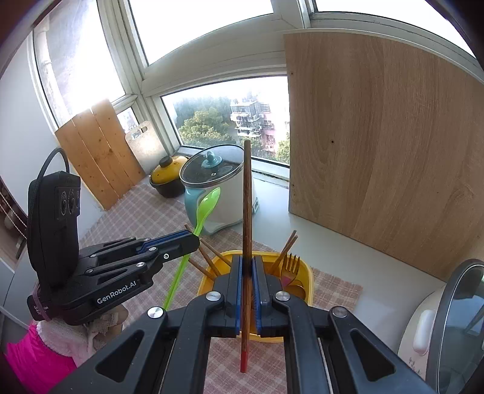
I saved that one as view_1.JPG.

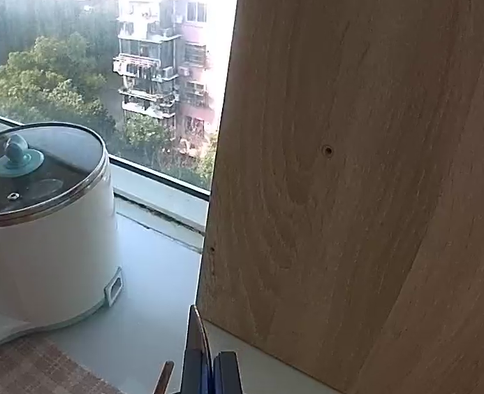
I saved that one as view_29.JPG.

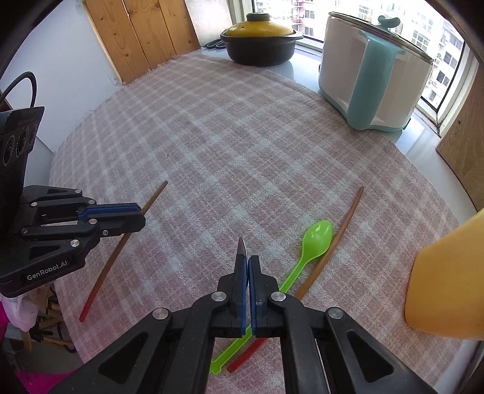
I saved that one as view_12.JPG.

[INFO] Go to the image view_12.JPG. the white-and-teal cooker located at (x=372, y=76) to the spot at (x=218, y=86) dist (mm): 255
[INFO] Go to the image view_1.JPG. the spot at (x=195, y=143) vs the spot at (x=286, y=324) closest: spot at (x=286, y=324)
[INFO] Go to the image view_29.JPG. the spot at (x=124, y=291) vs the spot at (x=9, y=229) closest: spot at (x=9, y=229)
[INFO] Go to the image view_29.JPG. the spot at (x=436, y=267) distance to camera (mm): 282
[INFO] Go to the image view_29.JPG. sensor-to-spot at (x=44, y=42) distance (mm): 572
